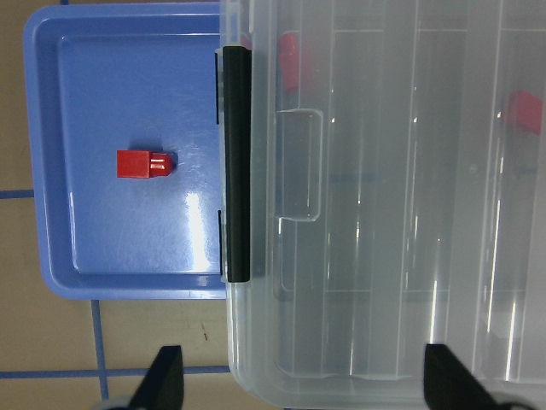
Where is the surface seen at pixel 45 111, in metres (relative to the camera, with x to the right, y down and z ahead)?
(-0.266, -0.107, 0.453)

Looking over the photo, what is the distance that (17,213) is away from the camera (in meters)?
0.487

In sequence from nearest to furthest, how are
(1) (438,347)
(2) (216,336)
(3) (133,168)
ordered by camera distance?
1. (1) (438,347)
2. (3) (133,168)
3. (2) (216,336)

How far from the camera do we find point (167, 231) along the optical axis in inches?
19.10

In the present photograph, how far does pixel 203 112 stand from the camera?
0.466 metres

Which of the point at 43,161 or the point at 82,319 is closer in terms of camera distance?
the point at 43,161

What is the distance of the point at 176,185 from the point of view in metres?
0.478

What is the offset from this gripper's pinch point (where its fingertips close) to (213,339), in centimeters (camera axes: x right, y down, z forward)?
(-9.2, 11.3, 34.0)

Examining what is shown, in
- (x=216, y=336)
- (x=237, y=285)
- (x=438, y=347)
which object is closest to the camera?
(x=438, y=347)

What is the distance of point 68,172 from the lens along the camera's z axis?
0.477m

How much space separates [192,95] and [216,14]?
0.302ft

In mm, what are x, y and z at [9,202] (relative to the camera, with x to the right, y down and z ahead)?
(-330, -2, 486)

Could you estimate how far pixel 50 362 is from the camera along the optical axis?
51.2cm

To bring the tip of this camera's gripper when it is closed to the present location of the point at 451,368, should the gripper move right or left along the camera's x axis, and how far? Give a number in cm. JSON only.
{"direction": "right", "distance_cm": 4.4}

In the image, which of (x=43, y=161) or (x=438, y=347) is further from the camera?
(x=43, y=161)

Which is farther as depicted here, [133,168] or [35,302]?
[35,302]

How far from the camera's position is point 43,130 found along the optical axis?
45.1 centimetres

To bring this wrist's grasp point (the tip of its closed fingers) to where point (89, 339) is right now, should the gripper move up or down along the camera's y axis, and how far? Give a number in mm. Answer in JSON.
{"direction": "down", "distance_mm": 115}

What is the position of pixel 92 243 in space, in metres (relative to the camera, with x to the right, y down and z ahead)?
(-0.228, 0.049, 0.489)

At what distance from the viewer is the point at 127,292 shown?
473mm

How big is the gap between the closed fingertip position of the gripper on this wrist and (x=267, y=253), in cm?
15.6

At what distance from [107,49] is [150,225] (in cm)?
21.1

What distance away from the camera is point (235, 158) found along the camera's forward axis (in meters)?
0.297

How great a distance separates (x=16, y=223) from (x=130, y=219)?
0.143 meters

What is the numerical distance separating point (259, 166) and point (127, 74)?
0.256 meters

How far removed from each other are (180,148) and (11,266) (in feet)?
0.869

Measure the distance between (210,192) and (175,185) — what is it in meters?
0.043
